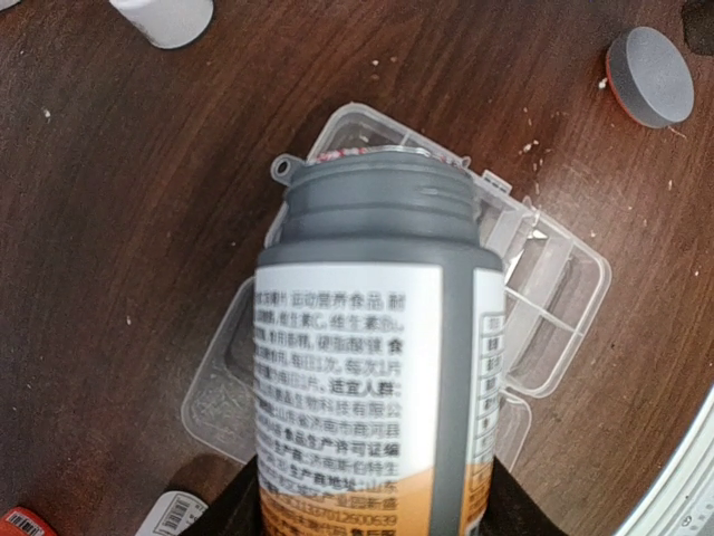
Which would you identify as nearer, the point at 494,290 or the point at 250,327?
the point at 494,290

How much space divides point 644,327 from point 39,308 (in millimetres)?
307

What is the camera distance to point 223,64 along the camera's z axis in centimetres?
13.1

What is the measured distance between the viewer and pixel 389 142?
134 mm

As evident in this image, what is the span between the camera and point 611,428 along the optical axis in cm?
16.4

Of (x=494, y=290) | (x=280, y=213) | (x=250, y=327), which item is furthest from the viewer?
(x=250, y=327)

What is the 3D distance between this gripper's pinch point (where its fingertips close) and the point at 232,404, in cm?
8.0

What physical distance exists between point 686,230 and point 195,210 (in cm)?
24.5

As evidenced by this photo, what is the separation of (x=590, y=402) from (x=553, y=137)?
0.425ft

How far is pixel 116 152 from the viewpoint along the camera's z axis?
13.2 centimetres

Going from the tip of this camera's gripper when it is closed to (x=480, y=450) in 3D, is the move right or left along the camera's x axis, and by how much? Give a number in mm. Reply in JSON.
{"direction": "right", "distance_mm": 19}

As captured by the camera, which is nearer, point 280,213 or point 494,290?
point 494,290

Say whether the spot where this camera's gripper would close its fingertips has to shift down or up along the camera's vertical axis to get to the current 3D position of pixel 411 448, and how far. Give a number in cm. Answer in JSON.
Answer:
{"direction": "up", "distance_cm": 2.7}

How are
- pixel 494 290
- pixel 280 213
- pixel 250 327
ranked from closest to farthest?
pixel 494 290
pixel 280 213
pixel 250 327

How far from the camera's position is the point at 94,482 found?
0.488 feet

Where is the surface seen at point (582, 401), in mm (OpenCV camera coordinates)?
(108, 61, 160)

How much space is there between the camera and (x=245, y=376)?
0.147 metres

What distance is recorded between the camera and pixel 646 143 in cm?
14.7

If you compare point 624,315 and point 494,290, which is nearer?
point 494,290

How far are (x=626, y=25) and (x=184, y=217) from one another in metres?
0.244

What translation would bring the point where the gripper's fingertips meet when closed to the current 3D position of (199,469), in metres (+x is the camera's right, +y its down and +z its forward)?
(-0.081, 0.037, 0.058)

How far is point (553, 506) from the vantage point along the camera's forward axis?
6.61 inches

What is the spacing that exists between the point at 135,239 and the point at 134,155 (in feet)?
0.118

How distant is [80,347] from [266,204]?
0.374 ft

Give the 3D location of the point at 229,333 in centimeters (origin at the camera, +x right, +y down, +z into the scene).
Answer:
(-5.6, 2.2, 14.4)

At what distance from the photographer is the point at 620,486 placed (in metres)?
0.171

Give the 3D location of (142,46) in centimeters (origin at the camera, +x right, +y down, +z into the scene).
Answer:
(-10.2, -10.5, 12.6)
